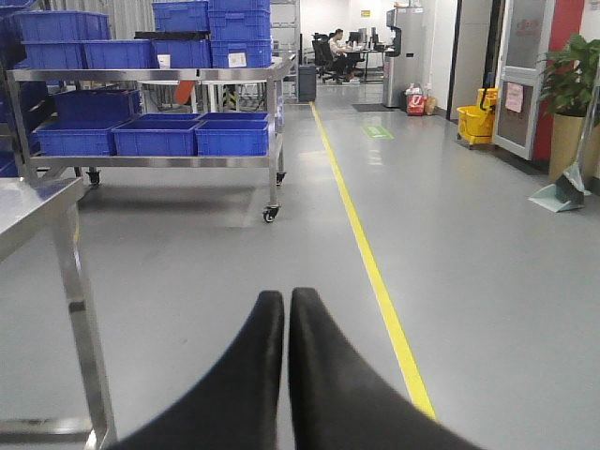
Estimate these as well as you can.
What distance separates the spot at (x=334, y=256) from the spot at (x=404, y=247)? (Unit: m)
My estimate is 0.384 m.
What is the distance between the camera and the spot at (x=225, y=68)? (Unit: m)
Depth: 2.453 m.
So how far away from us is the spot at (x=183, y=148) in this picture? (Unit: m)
That's 2.639 m.
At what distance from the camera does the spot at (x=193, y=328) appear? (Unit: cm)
Around 172.4 cm.
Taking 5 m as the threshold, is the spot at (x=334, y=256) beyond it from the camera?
no
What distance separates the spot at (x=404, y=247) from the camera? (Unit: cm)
I'd say 237.9 cm.
